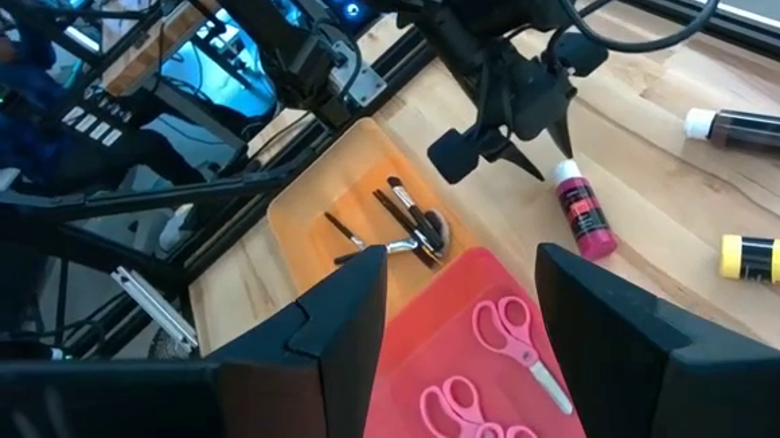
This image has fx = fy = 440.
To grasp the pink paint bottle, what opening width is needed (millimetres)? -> 30
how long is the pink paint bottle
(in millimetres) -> 102
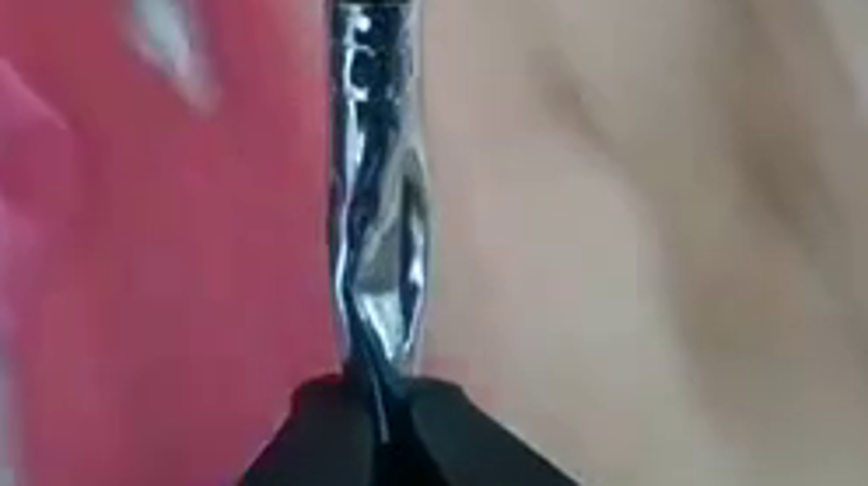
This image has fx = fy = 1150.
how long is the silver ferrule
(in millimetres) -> 33
